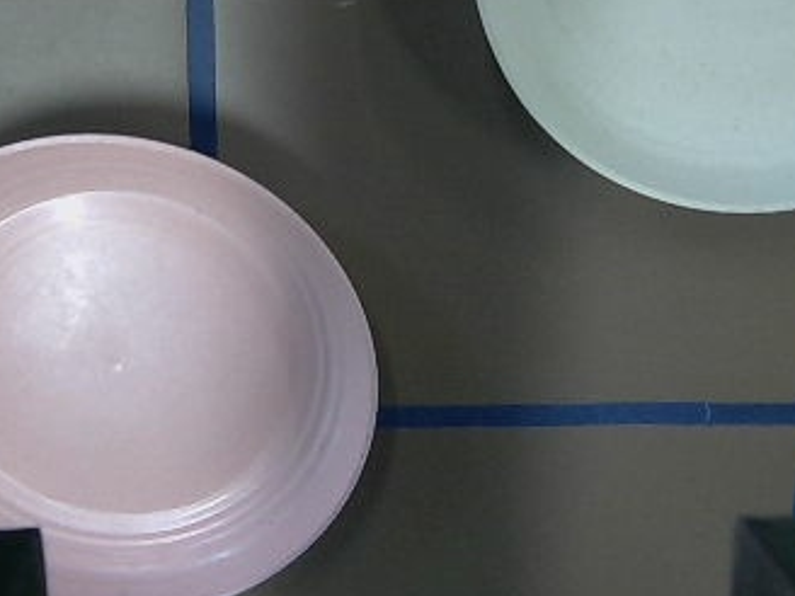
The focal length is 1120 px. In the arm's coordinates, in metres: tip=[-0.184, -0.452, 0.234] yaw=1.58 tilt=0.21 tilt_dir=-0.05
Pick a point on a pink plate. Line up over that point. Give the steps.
Pink plate: pixel (98, 345)
Where the gripper would land: (337, 80)
Offset right in the picture ≈ -0.094 m
Offset up in the picture ≈ -0.108 m
Picture right, in the arm's axes = (cos(yaw), sin(yaw)) = (cos(1.58), sin(1.58)) = (-0.009, 1.000)
Picture up, in the arm's axes = (-sin(yaw), cos(yaw)) = (-1.000, -0.009)
Move = offset right × picture right + offset up × picture up = -0.094 × (-0.009, 1.000) + (-0.108) × (-1.000, -0.009) = (0.109, -0.093) m
New position = tip + move = (-0.184, -0.452) + (0.109, -0.093) = (-0.075, -0.545) m
Length of the move = √(0.109² + (-0.093)²) = 0.143 m
Lined up before the move (within 0.02 m)? 0.143 ≥ 0.02, so no
